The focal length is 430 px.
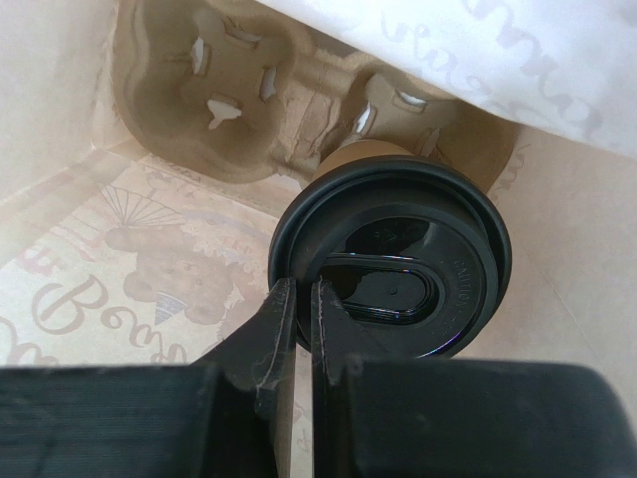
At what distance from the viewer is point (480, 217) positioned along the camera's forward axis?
15.0cm

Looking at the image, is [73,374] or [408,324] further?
[408,324]

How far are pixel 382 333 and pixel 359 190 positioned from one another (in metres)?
0.053

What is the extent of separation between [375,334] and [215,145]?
0.580 feet

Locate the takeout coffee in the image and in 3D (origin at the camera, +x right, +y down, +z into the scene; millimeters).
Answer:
[391,269], at (25, 10, 149)

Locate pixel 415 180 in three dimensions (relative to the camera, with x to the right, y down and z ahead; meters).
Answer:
(0.033, -0.020, 0.148)

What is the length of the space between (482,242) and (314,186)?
58mm

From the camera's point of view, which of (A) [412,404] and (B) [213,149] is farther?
(B) [213,149]

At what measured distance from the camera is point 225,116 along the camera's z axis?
26.9cm

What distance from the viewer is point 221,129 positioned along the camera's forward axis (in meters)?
0.273

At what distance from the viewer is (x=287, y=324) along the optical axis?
3.91 inches

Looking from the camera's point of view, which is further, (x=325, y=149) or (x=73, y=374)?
(x=325, y=149)

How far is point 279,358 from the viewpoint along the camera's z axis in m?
0.080

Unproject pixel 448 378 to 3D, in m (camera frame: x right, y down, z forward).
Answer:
(0.010, 0.011, 0.033)

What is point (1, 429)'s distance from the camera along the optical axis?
0.099ft

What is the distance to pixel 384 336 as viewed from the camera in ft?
0.515

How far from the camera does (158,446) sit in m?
0.030
